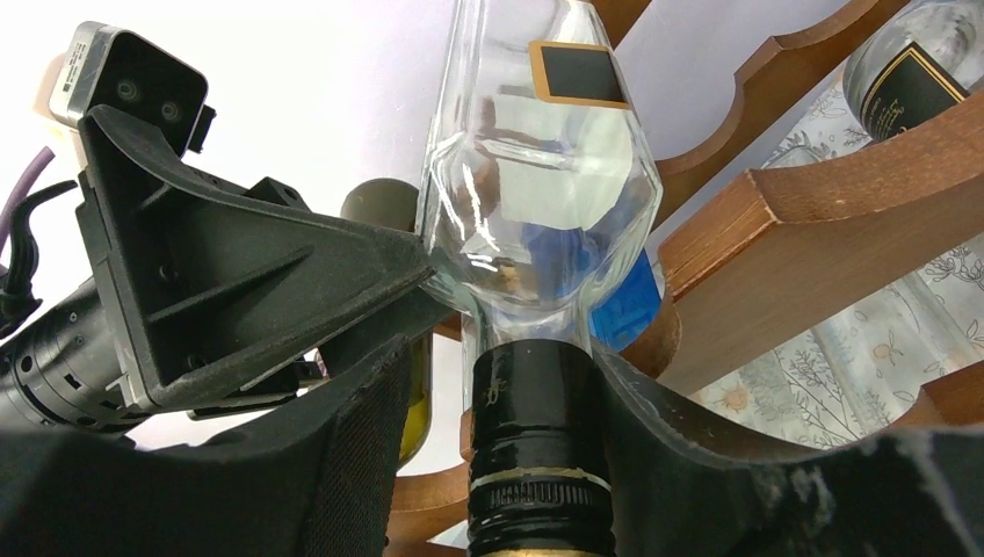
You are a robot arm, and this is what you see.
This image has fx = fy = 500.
Q1. How far are you from the black-and-gold label located at (913, 92)? Measure from the fingertips.
A1. Approx. 25.9 cm.

Q2. Left or right: which way must the jaws travel to line up with the blue bottle located at (623, 316)?
A2. Right.

Q3. how far do I still have to push forward to be even with the blue bottle located at (623, 316)
A3. Approx. 8.9 cm.

